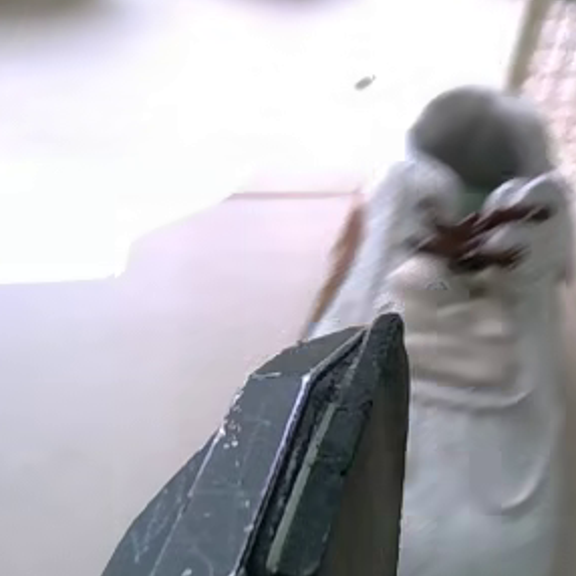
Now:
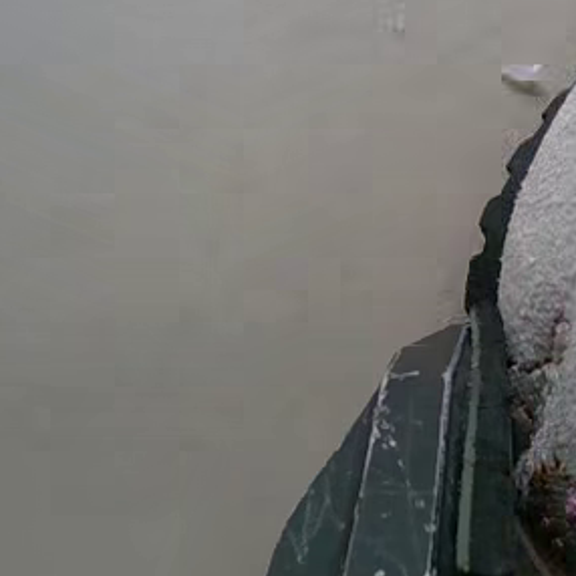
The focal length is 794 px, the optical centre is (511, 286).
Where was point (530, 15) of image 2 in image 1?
hidden
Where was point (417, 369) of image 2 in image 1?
on the gripper
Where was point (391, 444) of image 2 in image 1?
on the gripper
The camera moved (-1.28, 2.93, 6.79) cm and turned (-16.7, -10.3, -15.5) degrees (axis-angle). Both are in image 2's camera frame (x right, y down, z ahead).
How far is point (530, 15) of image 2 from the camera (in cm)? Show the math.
In image 1: hidden, so can't triangulate
Estimated depth ≈ 14.0 cm
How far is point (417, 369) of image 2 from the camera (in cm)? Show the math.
In image 1: it moves with the camera, so can't triangulate
Estimated depth ≈ 7.8 cm
